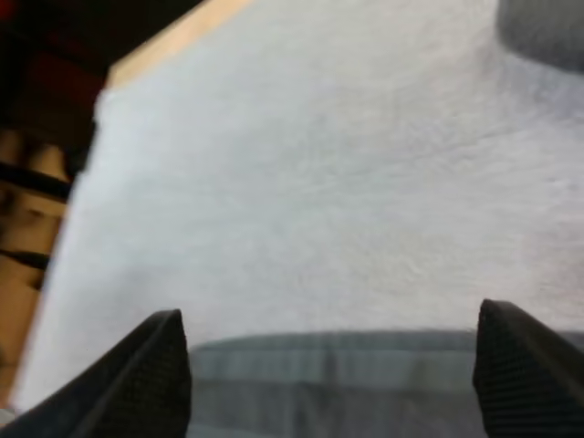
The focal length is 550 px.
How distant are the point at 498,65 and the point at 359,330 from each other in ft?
0.49

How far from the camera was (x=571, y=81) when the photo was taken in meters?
0.24

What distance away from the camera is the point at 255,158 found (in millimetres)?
404

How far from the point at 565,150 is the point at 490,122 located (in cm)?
4.1

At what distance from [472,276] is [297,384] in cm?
11.9

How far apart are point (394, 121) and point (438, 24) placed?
57 millimetres

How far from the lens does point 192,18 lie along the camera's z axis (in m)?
0.55

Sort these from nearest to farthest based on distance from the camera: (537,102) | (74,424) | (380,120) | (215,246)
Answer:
(74,424) → (537,102) → (380,120) → (215,246)

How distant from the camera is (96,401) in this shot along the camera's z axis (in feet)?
0.25

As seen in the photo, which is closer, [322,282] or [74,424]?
[74,424]

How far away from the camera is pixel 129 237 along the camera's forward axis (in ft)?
1.70

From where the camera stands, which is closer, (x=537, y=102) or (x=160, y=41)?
(x=537, y=102)

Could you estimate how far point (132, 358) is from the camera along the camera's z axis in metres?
0.09

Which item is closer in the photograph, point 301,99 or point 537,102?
point 537,102

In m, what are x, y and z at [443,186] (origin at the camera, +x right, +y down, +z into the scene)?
(0.072, -0.020, 0.277)

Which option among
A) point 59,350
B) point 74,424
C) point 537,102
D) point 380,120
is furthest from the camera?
point 59,350

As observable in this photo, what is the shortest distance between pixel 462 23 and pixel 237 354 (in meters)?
0.23

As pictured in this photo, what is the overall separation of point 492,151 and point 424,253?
58 millimetres

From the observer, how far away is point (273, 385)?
0.33m

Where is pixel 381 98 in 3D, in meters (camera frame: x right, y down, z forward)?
(0.049, -0.076, 0.325)

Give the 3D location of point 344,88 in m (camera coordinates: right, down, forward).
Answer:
(0.029, -0.088, 0.351)

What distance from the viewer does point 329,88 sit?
36.2 cm

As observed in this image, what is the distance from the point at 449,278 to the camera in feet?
0.86
